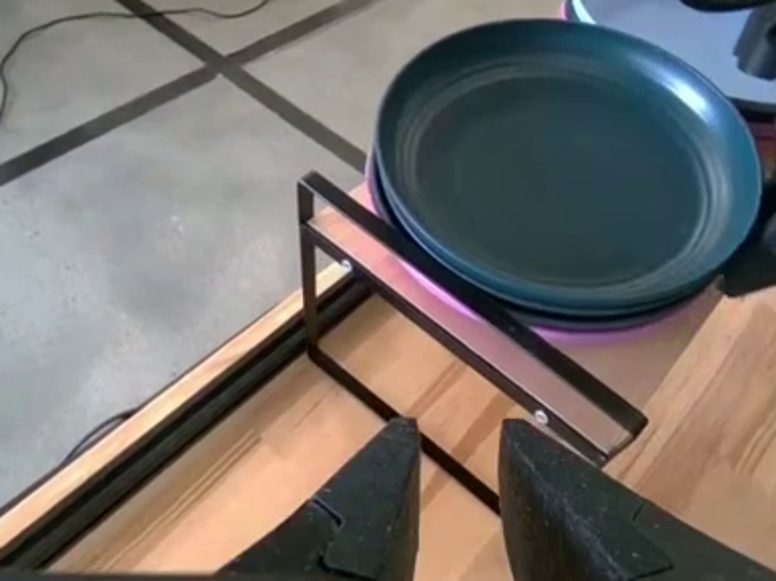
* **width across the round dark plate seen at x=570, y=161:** 192 mm
